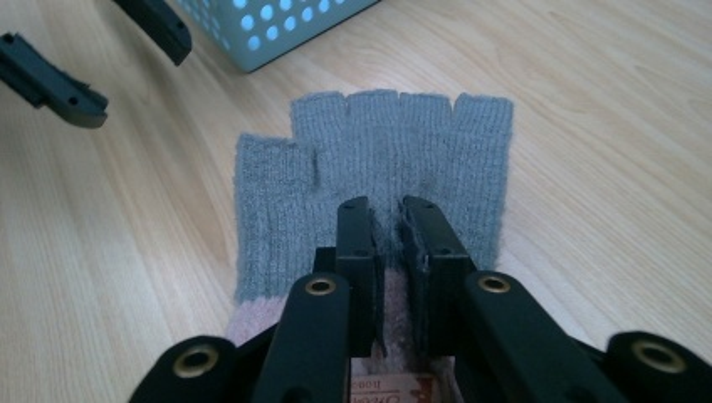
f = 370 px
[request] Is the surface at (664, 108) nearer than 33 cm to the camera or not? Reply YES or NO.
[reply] YES.
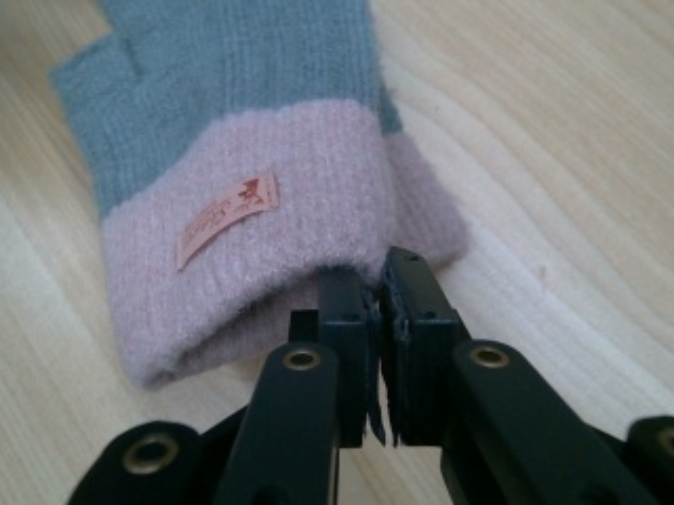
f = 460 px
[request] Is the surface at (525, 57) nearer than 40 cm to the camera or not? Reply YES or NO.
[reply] YES.
